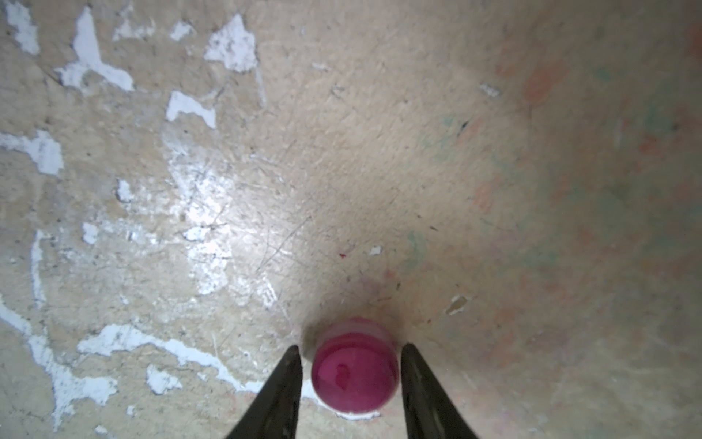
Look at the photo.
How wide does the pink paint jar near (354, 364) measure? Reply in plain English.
A gripper closing on the pink paint jar near (354, 364) needs an opening of about 1.2 in.

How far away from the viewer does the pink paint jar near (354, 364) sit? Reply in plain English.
Along the camera's viewing axis, the pink paint jar near (354, 364) is 3.4 in out.

